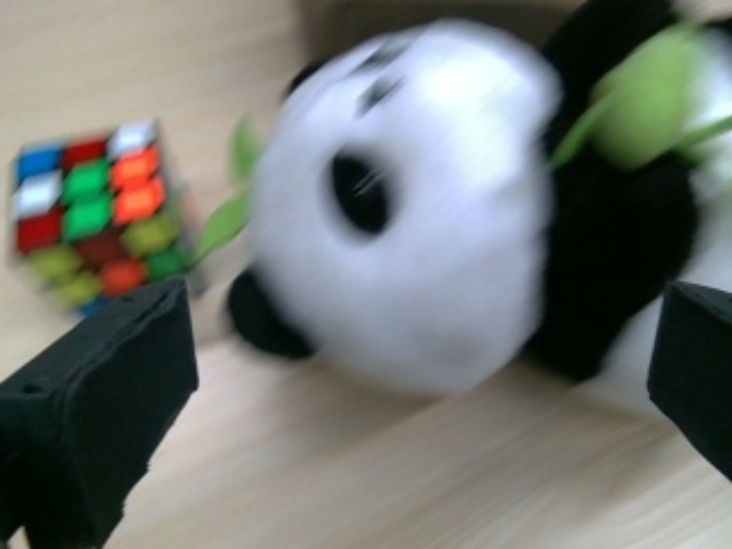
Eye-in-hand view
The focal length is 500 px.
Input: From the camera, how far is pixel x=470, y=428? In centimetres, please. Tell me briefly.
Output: From the viewpoint of this photo, pixel x=470, y=428 is 20.1 centimetres away.
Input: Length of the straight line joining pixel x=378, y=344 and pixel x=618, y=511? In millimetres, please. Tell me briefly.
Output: A string stretched from pixel x=378, y=344 to pixel x=618, y=511 would measure 119 millimetres.
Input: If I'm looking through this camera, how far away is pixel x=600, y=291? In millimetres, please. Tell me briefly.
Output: From the viewpoint of this photo, pixel x=600, y=291 is 140 millimetres away.
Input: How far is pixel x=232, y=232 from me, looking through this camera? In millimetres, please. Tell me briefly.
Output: From the lens, pixel x=232, y=232 is about 203 millimetres away.
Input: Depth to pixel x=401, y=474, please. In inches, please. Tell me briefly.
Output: Pixel x=401, y=474 lies at roughly 7.6 inches from the camera.
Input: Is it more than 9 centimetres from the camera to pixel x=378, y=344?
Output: yes
